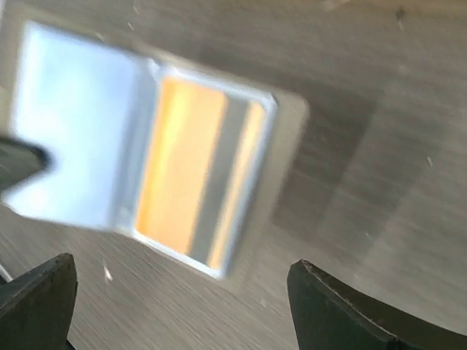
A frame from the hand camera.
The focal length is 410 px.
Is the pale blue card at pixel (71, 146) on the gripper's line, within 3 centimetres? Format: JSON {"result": false}
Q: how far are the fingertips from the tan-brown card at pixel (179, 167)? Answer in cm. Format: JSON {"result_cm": 7.3}
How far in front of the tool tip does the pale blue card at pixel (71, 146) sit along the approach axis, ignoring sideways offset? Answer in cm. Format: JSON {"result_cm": 8.4}
